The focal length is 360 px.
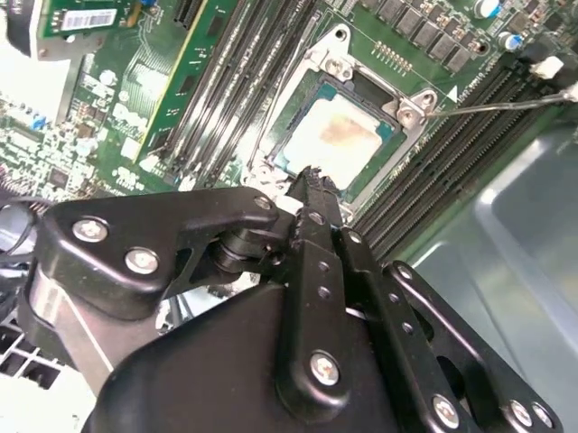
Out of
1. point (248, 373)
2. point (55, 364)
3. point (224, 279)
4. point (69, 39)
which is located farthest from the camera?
point (55, 364)

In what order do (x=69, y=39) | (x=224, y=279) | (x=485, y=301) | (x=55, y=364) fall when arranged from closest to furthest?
(x=224, y=279), (x=69, y=39), (x=485, y=301), (x=55, y=364)

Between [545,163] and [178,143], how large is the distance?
7.85 inches

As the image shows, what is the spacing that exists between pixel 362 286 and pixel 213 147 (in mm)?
137

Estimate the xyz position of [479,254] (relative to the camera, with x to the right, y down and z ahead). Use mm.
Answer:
(103, 22, 191)

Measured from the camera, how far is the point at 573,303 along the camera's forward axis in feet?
0.45

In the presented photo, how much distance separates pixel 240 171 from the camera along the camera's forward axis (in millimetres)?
215

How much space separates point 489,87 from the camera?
17.8 cm

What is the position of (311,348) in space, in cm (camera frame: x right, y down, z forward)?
(0.4, 2.4, 6.4)

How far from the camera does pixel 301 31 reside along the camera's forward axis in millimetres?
173

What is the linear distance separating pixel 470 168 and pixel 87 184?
23.3 cm

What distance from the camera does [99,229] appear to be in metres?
0.07

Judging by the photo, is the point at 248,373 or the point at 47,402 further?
the point at 47,402

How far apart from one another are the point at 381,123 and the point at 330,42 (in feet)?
0.16

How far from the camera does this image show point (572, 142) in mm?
178

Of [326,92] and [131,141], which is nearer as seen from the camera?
[326,92]

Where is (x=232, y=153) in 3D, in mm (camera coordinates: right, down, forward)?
(-32, -35, 208)

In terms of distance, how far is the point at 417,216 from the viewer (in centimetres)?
22.2

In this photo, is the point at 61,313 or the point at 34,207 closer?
the point at 61,313

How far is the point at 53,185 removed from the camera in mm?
229

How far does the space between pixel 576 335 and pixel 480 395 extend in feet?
0.24

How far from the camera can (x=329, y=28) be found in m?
0.17

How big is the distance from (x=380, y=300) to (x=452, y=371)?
0.03m
